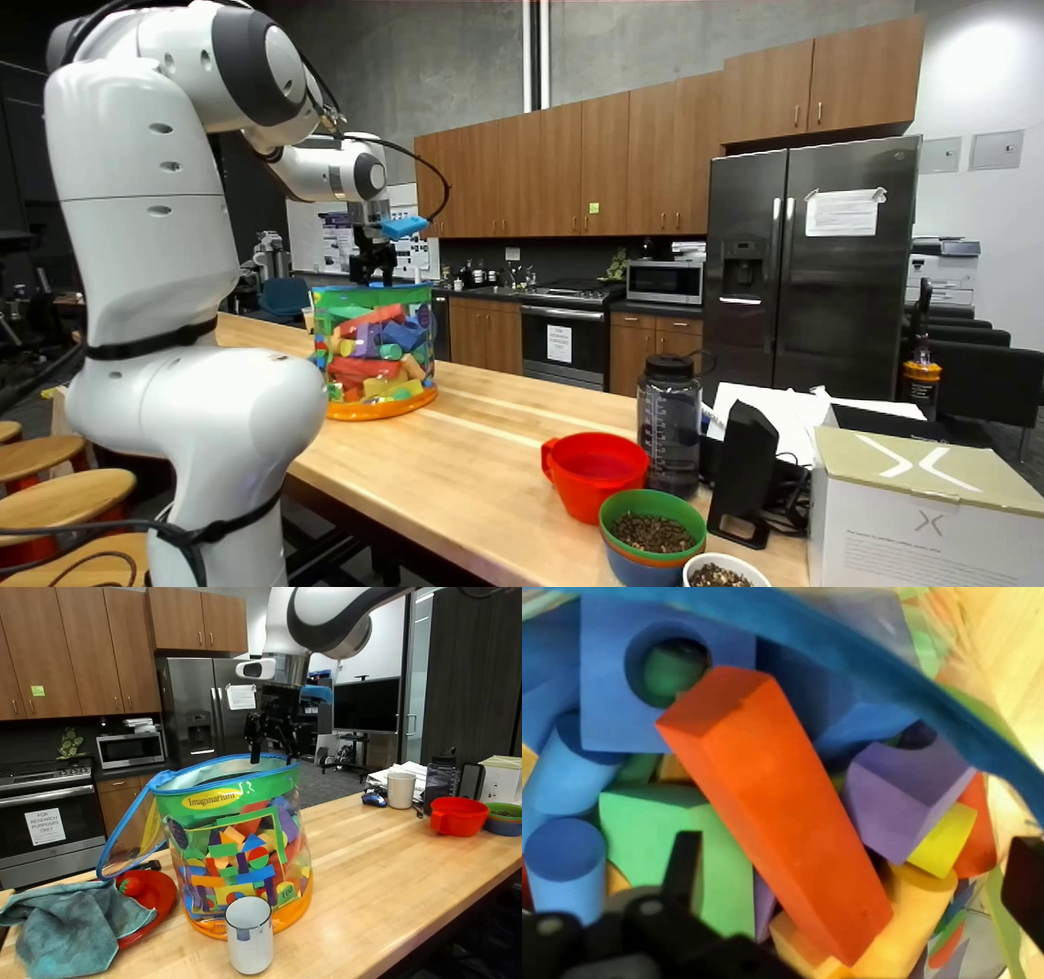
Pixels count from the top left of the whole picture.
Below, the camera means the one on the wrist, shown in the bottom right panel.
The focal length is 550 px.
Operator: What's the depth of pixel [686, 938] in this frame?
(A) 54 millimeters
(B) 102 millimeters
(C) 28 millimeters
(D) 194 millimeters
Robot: B
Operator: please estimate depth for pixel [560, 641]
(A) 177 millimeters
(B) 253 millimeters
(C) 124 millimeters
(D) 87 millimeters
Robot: B
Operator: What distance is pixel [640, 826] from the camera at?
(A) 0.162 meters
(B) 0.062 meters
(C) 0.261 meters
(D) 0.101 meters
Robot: C
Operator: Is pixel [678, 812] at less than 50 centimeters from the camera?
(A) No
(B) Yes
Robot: B
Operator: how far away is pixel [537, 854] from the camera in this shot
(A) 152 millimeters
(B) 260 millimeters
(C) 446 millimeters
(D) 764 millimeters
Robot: B
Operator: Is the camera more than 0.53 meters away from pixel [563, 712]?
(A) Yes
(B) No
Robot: B
